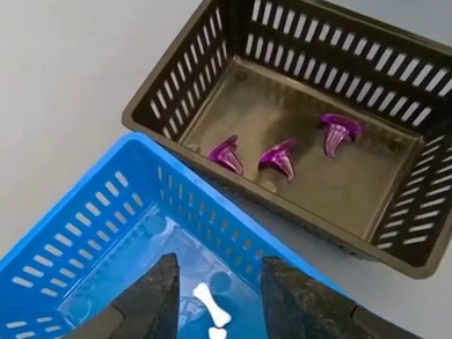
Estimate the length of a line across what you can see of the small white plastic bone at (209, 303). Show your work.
Real size ≈ 2.5 cm
Edges: (197, 287), (225, 324)
Size in the image = √((225 − 197)² + (324 − 287)²) = 46 px
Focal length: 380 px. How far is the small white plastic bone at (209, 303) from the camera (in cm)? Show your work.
Depth = focal length × real size ÷ size in the image = 380 × 2.5 ÷ 46 = 20.7 cm
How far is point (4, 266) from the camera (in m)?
0.168
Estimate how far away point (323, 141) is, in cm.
22.5
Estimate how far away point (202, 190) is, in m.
0.165
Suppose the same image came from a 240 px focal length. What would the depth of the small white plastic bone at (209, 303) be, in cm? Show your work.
Depth = focal length × real size ÷ size in the image = 240 × 2.5 ÷ 46 = 13.0 cm
